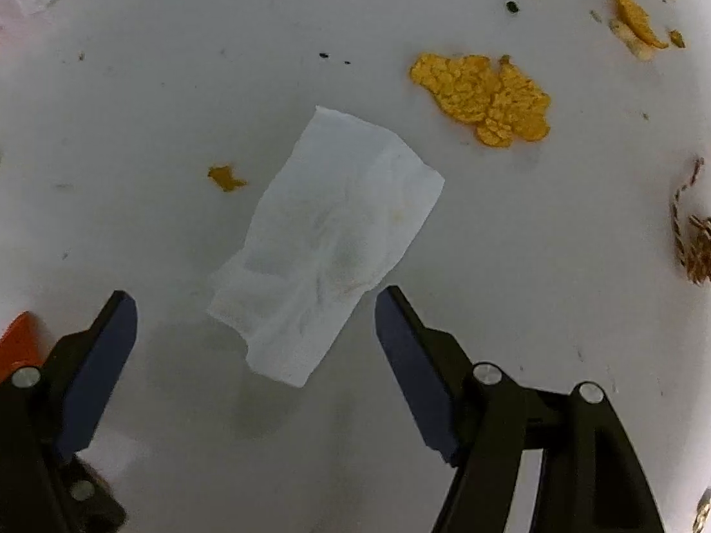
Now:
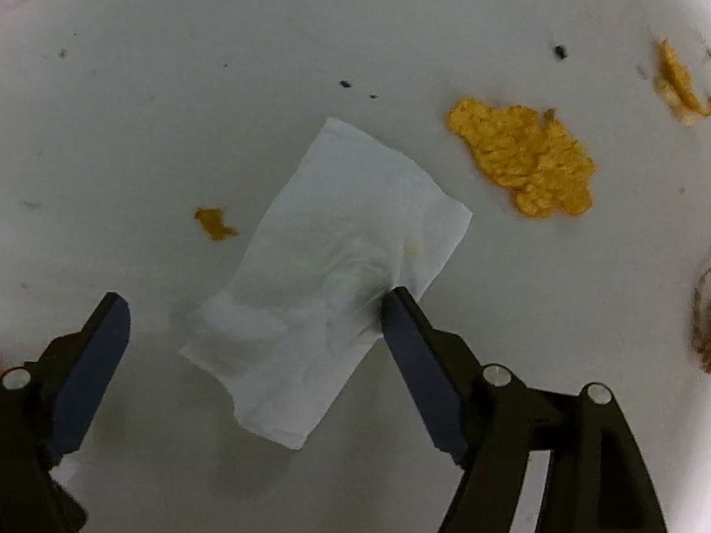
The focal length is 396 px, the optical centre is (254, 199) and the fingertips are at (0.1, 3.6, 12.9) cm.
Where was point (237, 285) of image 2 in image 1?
[245, 252]
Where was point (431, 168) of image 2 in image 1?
[406, 130]
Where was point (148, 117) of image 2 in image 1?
[161, 102]
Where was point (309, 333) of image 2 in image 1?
[307, 289]
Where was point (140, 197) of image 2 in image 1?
[160, 168]
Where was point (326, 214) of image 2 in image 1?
[320, 188]
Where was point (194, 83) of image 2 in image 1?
[198, 69]
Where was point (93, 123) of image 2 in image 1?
[113, 113]
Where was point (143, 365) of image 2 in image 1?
[171, 316]
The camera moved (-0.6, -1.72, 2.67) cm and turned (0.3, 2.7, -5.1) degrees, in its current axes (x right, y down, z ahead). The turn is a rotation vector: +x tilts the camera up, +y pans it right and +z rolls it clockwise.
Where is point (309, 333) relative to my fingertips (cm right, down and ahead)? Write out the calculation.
Match in image 1: (307, 289)
Lens distortion: too large to triangulate
Estimated depth ≈ 12.3 cm
Right of the camera ≈ 1.8 cm
Down from the camera ≈ 4.4 cm
Offset = (right, down, depth) - fingertips = (1.8, 4.4, 12.3) - (0.1, 3.6, 12.9) = (1.7, 0.8, -0.6) cm
Between the fingers? yes
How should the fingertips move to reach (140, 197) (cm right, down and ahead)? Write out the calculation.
Match in image 1: (160, 168)
Lens distortion: small
Corrected for the turn = (160, 168) rotated by (-0.3, -2.7, 5.1) degrees = (143, 161)
Parallax in y = 161 - 197 = -36 px
Pixels from centre = 161 - 199 = -38 px
Depth = (focal length * move down - pixels from centre * move ahead) / parallax = (396 * (-1.72) - (-38) * 2.67) / (-36) = (-681.12 - (-101.46)) / (-36) = -579.66 / (-36) = 16.1 cm
Right of the camera ≈ -4.8 cm
Down from the camera ≈ -0.1 cm
Offset = (right, down, depth) - fingertips = (-4.8, -0.1, 16.1) - (0.1, 3.6, 12.9) = (-4.9, -3.7, 3.2) cm
Between the fingers? no
